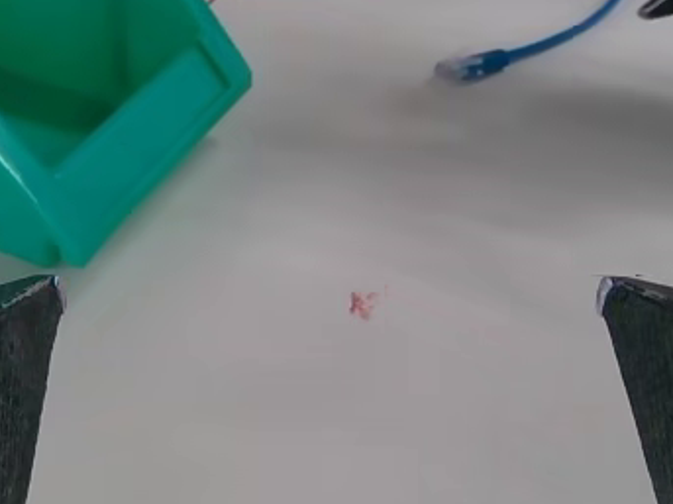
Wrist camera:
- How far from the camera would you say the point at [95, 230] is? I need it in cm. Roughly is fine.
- 24 cm
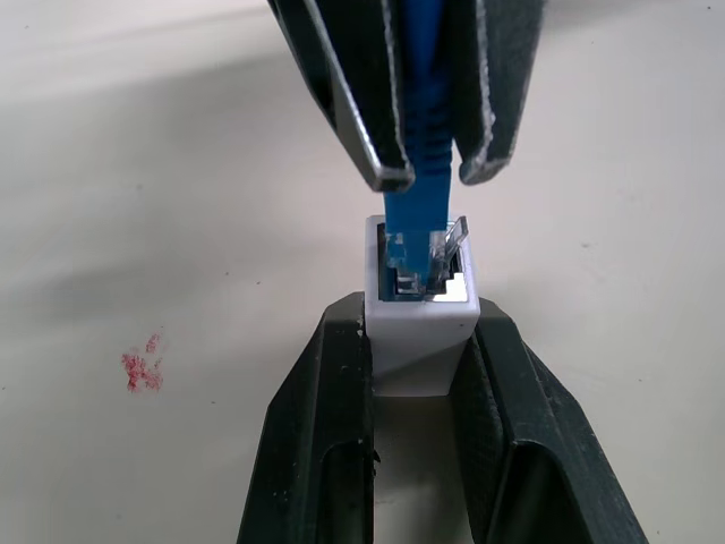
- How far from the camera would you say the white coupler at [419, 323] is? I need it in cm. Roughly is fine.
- 7 cm
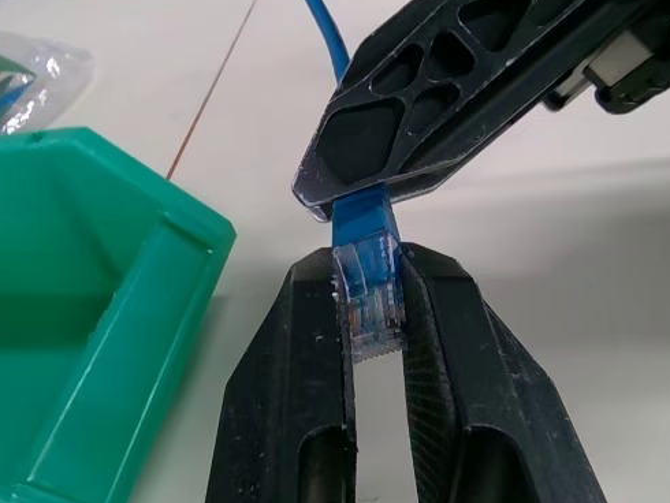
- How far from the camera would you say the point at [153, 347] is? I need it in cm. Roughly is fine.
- 17 cm
